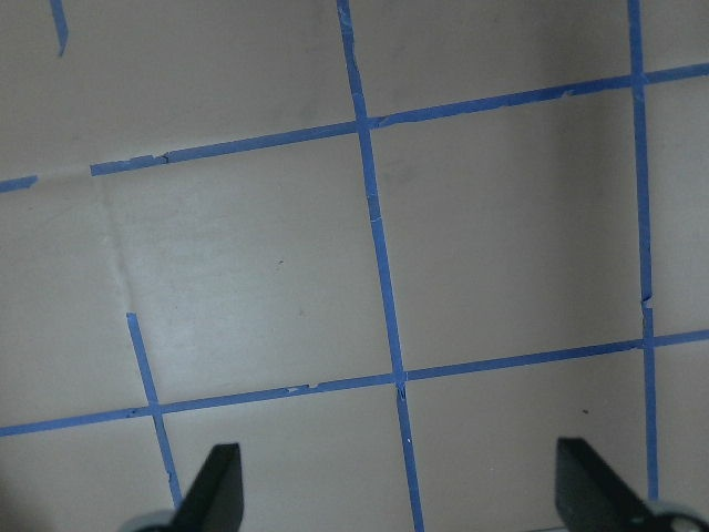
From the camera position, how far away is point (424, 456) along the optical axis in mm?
522

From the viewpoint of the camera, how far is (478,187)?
462 millimetres

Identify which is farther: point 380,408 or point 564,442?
point 380,408

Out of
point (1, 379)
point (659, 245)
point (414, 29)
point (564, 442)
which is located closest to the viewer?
point (564, 442)

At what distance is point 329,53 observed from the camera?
44.1 cm

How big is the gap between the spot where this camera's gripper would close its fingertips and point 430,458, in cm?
39.3

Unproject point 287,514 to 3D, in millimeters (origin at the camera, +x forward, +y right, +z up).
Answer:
(542, -73, -262)

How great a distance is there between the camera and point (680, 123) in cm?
44.5

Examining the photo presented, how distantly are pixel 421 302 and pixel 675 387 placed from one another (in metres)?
0.263

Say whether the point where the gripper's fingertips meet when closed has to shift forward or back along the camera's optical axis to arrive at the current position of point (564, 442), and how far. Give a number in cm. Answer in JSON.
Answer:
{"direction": "back", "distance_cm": 2.0}

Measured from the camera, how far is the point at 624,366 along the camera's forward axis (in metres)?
0.496

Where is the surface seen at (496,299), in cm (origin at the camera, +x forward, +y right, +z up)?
(48.5, 13.2, -3.2)

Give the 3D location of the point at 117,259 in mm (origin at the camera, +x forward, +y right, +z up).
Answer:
(487, -226, 6)

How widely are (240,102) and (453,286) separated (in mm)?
254

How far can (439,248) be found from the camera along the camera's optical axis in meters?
0.476

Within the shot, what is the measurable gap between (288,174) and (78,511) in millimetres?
427

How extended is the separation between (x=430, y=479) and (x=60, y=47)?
21.04 inches

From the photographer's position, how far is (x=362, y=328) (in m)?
0.495

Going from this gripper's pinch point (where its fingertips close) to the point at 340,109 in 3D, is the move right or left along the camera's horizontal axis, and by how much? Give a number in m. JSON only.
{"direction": "left", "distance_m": 0.026}

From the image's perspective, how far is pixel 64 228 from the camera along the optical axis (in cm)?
48.1

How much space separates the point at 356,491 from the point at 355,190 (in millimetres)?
310

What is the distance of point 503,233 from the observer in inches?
18.55

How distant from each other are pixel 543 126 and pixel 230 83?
0.902 feet

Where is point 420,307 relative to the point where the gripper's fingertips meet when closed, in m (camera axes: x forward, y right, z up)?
(0.329, 0.049, 0.018)

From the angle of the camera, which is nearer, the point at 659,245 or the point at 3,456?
the point at 659,245

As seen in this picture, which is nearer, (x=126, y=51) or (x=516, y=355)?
(x=126, y=51)

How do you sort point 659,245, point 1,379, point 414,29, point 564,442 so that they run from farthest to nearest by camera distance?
point 1,379
point 659,245
point 414,29
point 564,442
